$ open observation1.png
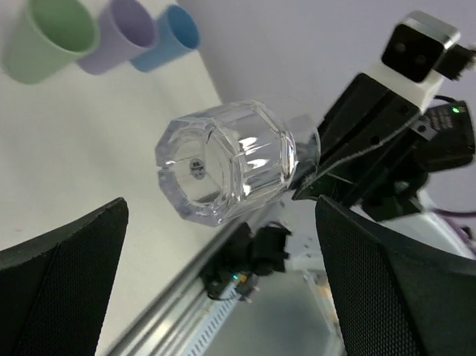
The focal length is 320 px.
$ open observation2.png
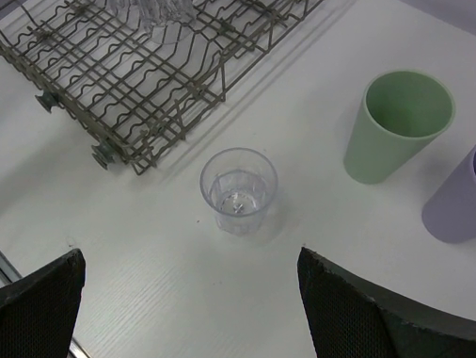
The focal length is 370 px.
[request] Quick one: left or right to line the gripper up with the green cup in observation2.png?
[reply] Right
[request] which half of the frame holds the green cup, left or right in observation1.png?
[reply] Left
